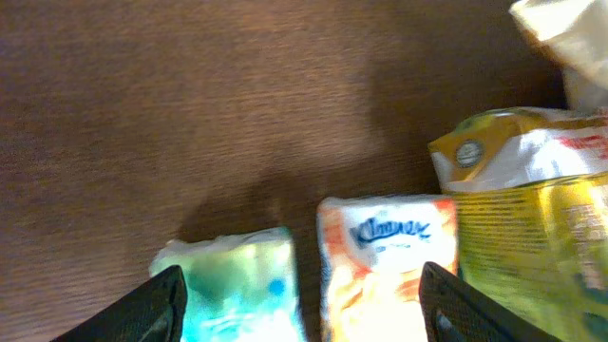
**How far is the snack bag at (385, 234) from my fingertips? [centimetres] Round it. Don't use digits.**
Three centimetres.

